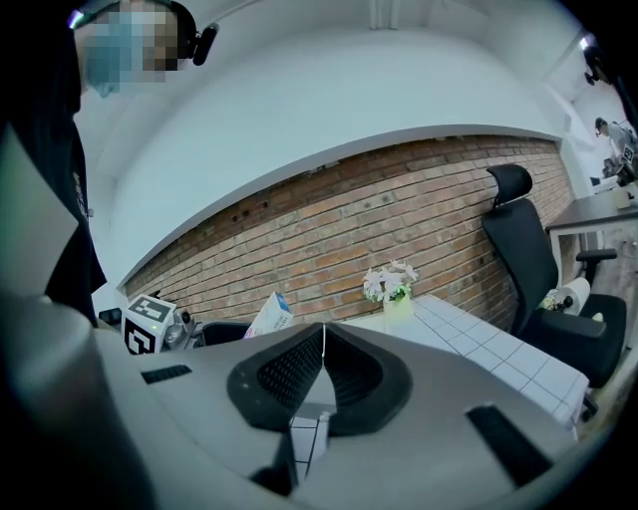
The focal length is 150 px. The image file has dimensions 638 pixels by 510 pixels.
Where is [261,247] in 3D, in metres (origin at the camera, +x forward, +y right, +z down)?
(0.707, -0.289, -0.019)

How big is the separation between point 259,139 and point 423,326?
96.4cm

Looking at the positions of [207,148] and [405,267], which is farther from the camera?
[207,148]

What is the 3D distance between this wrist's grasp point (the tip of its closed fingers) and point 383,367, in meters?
0.066

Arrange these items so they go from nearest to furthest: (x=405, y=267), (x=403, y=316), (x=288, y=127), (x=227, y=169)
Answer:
(x=403, y=316)
(x=405, y=267)
(x=288, y=127)
(x=227, y=169)

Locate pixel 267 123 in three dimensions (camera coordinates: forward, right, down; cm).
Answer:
(57.0, -25.4, -61.6)

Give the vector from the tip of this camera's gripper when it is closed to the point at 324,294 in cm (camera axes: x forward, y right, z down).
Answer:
(54.2, 2.3, 13.7)

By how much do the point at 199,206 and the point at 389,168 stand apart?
94.1 centimetres

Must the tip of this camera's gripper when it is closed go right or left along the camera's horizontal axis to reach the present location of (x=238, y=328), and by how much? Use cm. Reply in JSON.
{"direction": "left", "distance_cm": 14.1}

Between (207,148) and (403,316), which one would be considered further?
(207,148)

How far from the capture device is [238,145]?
0.594 m

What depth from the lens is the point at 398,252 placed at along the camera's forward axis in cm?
59.8

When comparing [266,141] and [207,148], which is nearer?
[266,141]

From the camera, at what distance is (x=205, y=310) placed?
0.779 metres

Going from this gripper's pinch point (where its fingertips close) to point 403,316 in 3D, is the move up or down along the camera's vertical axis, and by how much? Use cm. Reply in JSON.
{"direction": "down", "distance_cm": 16.7}

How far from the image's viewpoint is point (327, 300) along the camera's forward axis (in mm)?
646

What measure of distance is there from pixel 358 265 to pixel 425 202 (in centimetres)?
41.8

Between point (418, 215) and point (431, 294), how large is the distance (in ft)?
1.159

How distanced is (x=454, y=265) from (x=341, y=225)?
0.550 meters

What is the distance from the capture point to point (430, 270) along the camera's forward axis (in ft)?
1.873

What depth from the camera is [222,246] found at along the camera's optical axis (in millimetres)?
753

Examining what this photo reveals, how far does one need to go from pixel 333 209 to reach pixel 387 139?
390 millimetres

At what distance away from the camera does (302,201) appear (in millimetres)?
677

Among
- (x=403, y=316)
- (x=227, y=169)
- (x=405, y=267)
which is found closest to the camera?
(x=403, y=316)

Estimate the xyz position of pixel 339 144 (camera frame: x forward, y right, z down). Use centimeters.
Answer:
(51.0, 7.2, -41.3)

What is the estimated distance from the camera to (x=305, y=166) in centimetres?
59.6

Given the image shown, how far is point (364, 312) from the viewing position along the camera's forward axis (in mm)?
616
